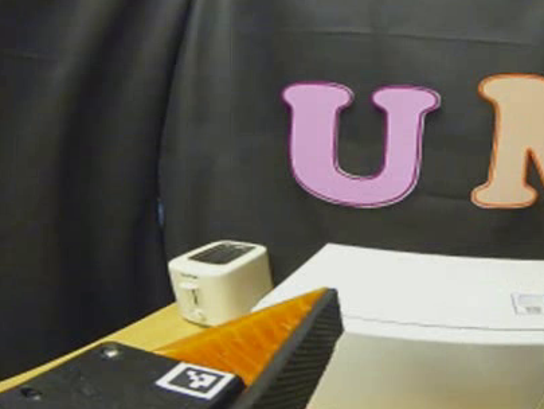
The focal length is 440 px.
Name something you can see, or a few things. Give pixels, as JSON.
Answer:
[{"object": "white toaster", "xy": [218, 280]}, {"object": "shut microwave oven", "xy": [446, 339]}]

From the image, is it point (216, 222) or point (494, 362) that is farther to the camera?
point (216, 222)

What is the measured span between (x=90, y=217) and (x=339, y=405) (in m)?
0.66

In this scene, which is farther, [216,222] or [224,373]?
[216,222]

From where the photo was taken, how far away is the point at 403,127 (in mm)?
619

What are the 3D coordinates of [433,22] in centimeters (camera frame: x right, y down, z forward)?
(23.4, -31.8, 56.8)

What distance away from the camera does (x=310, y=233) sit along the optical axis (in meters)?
0.73

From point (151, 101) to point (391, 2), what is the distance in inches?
20.34

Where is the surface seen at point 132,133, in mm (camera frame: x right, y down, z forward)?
(-296, -145, 848)

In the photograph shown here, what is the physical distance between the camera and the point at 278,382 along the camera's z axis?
96mm

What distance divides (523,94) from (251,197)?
0.49 meters

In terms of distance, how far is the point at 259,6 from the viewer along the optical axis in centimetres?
69.8

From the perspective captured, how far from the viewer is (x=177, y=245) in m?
0.87

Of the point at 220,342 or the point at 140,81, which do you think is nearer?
the point at 220,342

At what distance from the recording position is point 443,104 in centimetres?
58.1

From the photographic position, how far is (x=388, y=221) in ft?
2.15

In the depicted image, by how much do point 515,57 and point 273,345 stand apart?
23.86 inches

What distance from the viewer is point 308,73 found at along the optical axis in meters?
0.67
